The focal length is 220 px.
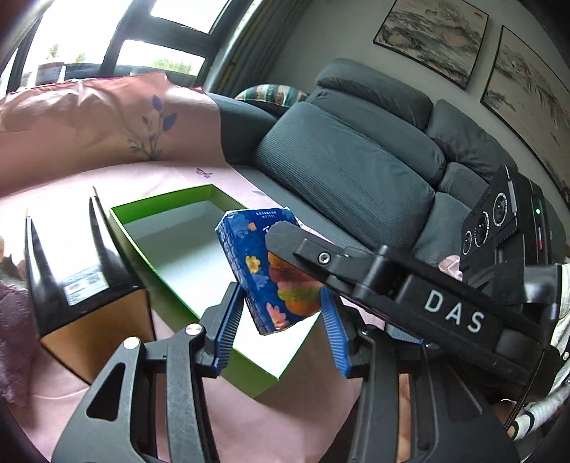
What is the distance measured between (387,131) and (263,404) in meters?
0.94

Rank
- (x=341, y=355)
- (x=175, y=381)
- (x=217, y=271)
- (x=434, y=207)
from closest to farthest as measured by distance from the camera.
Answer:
(x=175, y=381)
(x=341, y=355)
(x=217, y=271)
(x=434, y=207)

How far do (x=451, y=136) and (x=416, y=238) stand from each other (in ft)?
1.70

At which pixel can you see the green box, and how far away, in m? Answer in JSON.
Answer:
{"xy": [150, 214], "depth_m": 0.275}

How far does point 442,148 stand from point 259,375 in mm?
1022

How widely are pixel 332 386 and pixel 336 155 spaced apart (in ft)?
2.25

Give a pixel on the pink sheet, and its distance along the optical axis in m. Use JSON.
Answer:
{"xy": [285, 420], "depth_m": 0.168}

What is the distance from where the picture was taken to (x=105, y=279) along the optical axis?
9.9 centimetres

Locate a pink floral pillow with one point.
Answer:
[89, 121]

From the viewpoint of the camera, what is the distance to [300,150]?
0.74 m

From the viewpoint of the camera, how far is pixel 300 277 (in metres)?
0.12

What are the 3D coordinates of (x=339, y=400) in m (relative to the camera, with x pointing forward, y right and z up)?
(0.210, 0.068, -0.211)

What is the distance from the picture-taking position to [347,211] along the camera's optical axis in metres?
0.68

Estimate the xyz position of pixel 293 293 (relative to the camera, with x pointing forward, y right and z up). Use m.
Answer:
(0.111, 0.004, -0.031)

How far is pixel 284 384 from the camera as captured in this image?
206 millimetres

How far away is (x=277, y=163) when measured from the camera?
0.76m

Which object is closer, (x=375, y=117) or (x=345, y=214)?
(x=345, y=214)

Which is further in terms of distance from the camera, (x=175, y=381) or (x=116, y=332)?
(x=116, y=332)

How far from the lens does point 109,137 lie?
0.36 m

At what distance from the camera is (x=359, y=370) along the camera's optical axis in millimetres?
65
